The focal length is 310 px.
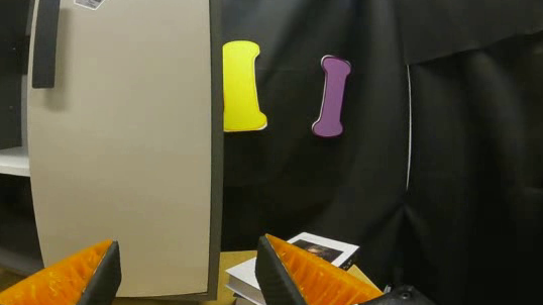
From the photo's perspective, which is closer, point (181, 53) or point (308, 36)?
point (181, 53)

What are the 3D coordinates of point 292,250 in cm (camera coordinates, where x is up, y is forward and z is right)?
(-5.2, 13.7, 1.2)

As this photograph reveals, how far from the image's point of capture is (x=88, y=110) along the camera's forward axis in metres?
0.283

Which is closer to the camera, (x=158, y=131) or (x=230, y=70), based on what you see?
(x=158, y=131)

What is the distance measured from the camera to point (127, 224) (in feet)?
1.033

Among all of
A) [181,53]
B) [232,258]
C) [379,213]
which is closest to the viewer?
[181,53]

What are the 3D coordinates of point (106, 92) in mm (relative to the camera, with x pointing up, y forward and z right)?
(74, 288, -174)

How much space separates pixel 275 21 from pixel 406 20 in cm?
53.5

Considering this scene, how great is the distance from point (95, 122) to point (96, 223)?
13.4 cm

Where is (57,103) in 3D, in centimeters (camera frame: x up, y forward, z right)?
(6.0, 26.7, -22.8)

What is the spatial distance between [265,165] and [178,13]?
0.631 meters

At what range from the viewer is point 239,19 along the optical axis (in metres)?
0.801

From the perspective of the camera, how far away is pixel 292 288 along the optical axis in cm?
10.7

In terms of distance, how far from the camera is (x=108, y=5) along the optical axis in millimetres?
272

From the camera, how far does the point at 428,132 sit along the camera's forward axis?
94.2 centimetres

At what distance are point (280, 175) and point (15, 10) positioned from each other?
2.902 ft

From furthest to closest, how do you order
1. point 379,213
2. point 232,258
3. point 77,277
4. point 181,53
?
point 379,213
point 232,258
point 181,53
point 77,277

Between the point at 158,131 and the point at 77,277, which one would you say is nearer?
the point at 77,277

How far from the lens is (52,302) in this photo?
0.241 ft

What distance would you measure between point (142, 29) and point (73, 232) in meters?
0.284

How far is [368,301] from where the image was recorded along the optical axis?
0.089 m

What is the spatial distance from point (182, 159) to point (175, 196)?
1.95 inches

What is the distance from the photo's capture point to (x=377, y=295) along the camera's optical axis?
99 millimetres
